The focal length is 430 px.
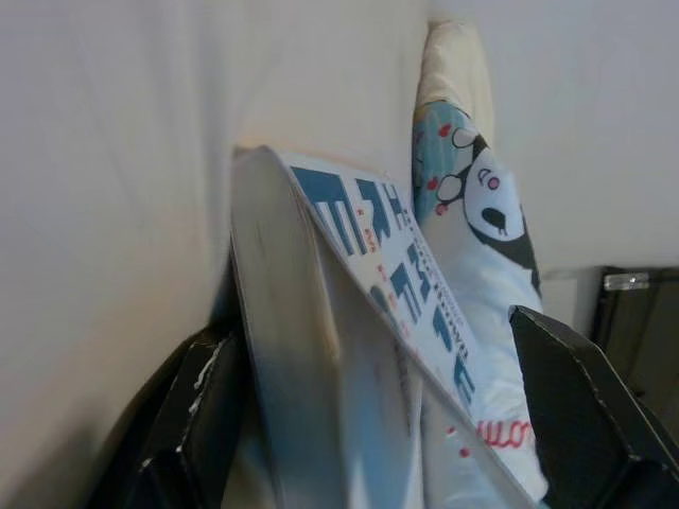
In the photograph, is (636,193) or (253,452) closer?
(253,452)

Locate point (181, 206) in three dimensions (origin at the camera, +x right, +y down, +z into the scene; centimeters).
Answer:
(-3.1, -0.9, 8.4)

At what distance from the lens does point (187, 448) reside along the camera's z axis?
6.9 cm

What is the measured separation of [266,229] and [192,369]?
0.110 feet

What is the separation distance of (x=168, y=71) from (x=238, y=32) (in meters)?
0.03

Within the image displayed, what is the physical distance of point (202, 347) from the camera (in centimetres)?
8.7

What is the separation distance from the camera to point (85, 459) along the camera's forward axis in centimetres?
6.9

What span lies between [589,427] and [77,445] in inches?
3.36

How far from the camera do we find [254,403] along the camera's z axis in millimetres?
99

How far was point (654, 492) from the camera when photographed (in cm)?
6.6

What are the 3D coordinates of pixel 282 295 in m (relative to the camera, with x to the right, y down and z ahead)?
(-0.013, 0.009, 0.095)

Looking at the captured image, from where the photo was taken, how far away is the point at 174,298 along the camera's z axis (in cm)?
8.4

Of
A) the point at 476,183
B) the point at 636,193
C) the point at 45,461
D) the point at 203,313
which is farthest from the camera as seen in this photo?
the point at 636,193

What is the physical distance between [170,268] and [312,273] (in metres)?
0.03

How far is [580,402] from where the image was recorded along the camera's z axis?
0.08 metres

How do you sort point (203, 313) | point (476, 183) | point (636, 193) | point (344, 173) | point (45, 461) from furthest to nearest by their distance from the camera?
point (636, 193)
point (476, 183)
point (344, 173)
point (203, 313)
point (45, 461)

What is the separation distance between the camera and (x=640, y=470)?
2.58 inches

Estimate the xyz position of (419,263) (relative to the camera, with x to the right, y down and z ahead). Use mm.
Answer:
(35, 5, 195)

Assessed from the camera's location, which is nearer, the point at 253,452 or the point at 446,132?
the point at 253,452

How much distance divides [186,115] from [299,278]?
4.0 centimetres

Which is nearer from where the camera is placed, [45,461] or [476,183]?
[45,461]

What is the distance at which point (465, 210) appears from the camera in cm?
43.2

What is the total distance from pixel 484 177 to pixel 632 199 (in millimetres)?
613
